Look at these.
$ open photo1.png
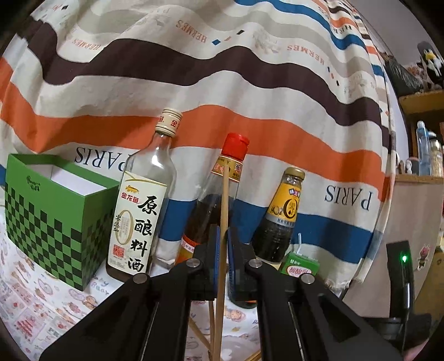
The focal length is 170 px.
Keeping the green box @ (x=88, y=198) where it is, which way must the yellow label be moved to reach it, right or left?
left
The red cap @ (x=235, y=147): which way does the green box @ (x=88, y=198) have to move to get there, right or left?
right
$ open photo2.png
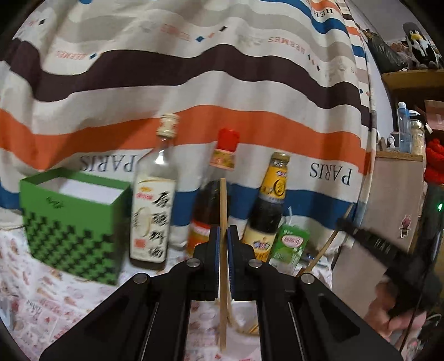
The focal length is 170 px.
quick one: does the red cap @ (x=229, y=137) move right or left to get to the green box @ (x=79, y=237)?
left
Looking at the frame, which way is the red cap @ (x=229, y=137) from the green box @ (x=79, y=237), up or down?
up
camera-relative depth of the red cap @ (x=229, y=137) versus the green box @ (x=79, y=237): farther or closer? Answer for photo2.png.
farther
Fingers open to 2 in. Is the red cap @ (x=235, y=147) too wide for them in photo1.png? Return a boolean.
false
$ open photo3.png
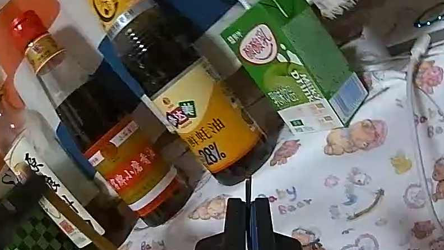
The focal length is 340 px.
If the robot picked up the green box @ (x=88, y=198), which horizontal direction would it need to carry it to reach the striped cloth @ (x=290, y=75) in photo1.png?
right
